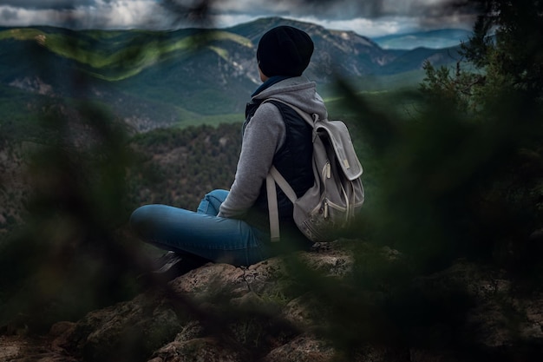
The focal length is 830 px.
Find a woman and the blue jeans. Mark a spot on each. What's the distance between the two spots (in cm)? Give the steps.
Woman: at (258, 153), depth ≈ 287.2 cm
Blue jeans: at (201, 232), depth ≈ 311.6 cm
Difference across the image ≈ 36.1 cm
Depth difference = 311.6 - 287.2 = 24.4 cm
Total distance = sqrt(difference across the image^2 + depth difference^2) = sqrt(36.1^2 + 24.4^2) = 43.6 cm
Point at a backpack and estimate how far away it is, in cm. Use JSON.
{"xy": [327, 183], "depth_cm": 285.8}
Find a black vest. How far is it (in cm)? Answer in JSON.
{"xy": [286, 166], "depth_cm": 291.0}
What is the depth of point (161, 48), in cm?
164.5
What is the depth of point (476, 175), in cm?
157.1
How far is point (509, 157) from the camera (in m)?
1.568
